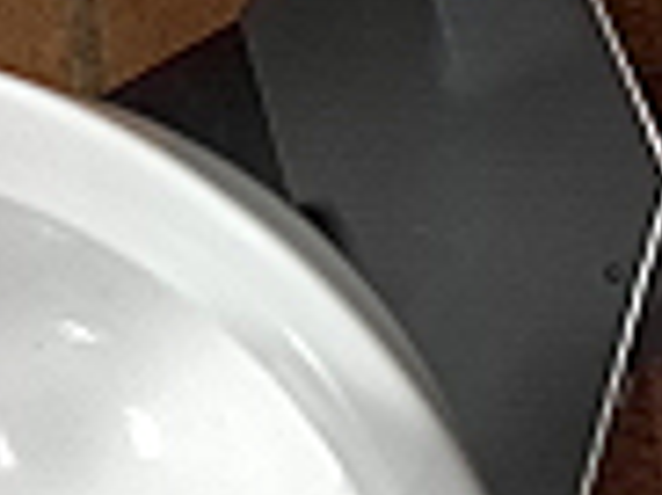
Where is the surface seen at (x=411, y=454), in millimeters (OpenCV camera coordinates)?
(14, 36, 114)

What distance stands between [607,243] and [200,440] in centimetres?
32.2

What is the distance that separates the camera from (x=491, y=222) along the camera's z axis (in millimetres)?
425

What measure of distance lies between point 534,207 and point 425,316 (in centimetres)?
9.8

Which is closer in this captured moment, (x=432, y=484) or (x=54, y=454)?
(x=432, y=484)

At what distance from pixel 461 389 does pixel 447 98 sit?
7.50 inches

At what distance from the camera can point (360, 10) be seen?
0.447 meters

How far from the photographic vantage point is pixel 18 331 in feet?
0.515

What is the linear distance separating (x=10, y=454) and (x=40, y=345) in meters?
0.029

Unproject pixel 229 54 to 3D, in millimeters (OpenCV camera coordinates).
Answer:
(-78, -148, 502)

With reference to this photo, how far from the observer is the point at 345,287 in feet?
0.378

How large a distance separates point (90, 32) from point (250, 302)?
78.0 cm

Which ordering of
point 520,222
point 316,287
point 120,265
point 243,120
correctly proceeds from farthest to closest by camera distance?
1. point 243,120
2. point 520,222
3. point 120,265
4. point 316,287

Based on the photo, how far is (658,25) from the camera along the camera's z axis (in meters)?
0.469

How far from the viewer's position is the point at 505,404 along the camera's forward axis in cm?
41.3

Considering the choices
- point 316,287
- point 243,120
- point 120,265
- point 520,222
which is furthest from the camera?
point 243,120

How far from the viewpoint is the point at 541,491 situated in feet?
1.275

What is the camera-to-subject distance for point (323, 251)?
122 millimetres

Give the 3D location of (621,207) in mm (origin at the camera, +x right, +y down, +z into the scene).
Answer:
(178, -25, 416)

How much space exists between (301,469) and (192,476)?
1.12 inches

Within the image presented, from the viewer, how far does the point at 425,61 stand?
1.448ft

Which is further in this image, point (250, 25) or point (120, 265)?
point (250, 25)
